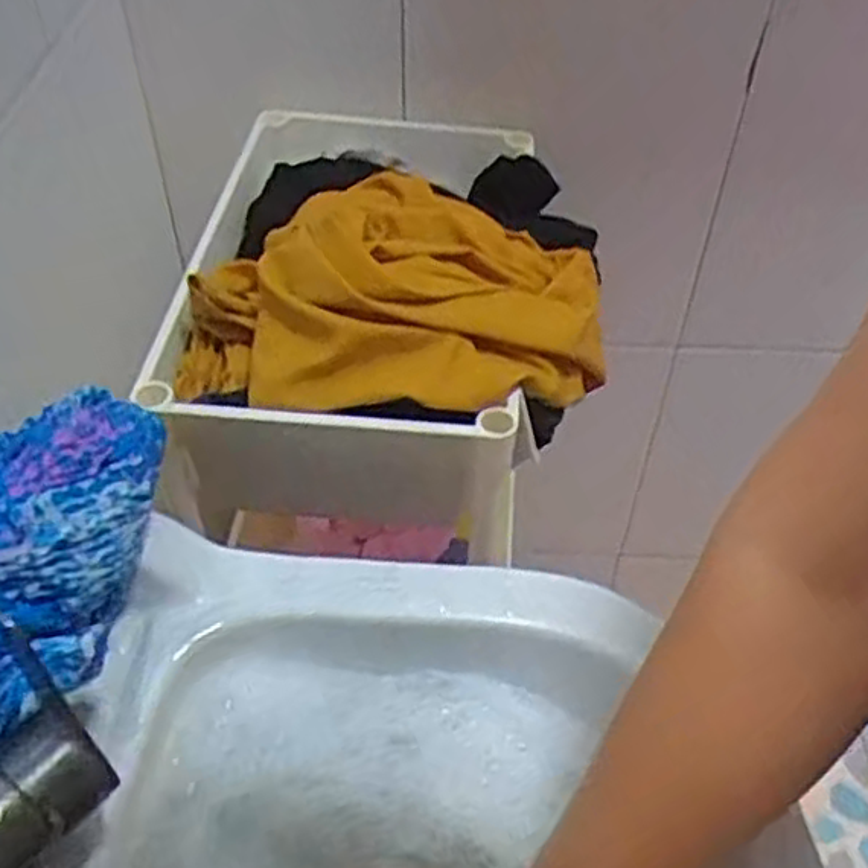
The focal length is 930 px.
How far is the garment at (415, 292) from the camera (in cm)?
55.0
